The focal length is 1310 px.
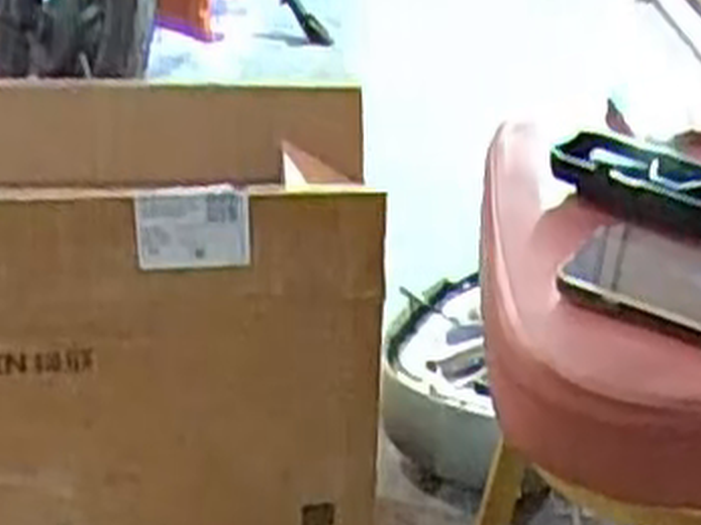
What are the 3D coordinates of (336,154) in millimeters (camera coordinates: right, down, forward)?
(-12, -95, 1169)

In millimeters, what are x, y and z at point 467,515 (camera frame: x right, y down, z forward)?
(116, 251, 1287)

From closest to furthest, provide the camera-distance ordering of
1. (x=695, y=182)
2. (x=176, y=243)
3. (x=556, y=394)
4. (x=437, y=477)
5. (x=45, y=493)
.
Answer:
(x=556, y=394) < (x=695, y=182) < (x=176, y=243) < (x=45, y=493) < (x=437, y=477)

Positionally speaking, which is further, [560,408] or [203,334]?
[203,334]

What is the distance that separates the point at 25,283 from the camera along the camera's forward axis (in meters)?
0.916

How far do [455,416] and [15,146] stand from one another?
1.574ft

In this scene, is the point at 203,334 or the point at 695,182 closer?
the point at 695,182

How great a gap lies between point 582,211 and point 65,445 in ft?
1.530

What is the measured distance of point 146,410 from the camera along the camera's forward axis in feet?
3.294

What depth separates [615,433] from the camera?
61.1 centimetres

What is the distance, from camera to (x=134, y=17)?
161.6 cm

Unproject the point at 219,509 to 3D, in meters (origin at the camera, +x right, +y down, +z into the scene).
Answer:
(-0.106, 0.202, 1.079)

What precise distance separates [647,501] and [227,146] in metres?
0.557

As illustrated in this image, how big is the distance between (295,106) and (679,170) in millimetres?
383

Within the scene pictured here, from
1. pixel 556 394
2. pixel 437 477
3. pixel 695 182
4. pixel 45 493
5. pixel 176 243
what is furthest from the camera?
pixel 437 477

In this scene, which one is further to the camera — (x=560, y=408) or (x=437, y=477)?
(x=437, y=477)

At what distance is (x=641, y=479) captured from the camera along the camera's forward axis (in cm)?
62.0

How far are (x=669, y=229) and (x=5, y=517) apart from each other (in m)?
0.585

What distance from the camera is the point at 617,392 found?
609mm

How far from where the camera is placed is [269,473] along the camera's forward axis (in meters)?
1.068

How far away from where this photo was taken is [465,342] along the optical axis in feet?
4.591

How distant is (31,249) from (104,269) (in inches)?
1.95

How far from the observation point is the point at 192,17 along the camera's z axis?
1943 millimetres
